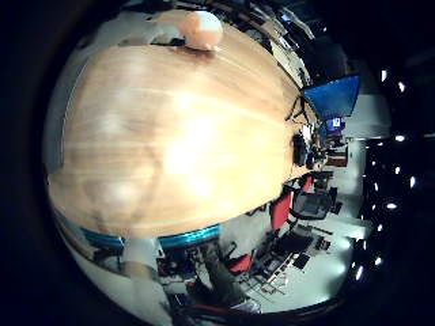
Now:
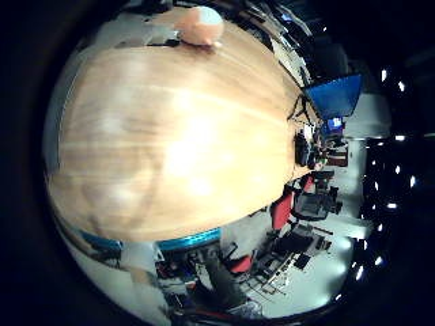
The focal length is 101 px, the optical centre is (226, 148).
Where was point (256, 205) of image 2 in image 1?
[255, 203]
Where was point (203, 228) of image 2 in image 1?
[203, 224]
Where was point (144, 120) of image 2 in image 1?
[147, 121]
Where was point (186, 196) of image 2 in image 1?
[186, 193]
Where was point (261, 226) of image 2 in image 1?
[260, 225]
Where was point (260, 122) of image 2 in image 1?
[258, 123]
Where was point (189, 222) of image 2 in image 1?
[189, 219]
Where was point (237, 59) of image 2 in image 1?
[236, 61]
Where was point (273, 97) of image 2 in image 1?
[272, 98]
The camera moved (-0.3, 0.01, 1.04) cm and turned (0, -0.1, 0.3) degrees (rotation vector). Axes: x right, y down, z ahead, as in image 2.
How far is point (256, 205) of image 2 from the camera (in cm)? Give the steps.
In image 1: (255, 203)
Lens distortion: too large to triangulate
Depth ≈ 30.5 cm
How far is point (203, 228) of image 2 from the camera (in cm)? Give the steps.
In image 1: (203, 224)
Lens distortion: too large to triangulate
Depth ≈ 20.3 cm
